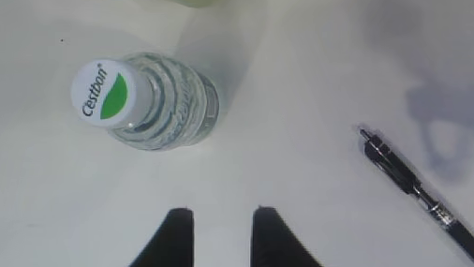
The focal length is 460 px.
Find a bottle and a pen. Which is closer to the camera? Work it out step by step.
Bottle: pixel (153, 102), depth ≈ 22.3 cm
Pen: pixel (377, 150), depth ≈ 34.4 cm
Depths: 22.3 < 34.4
Answer: bottle
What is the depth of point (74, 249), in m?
0.40
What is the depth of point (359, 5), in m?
0.35
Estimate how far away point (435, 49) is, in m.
0.34
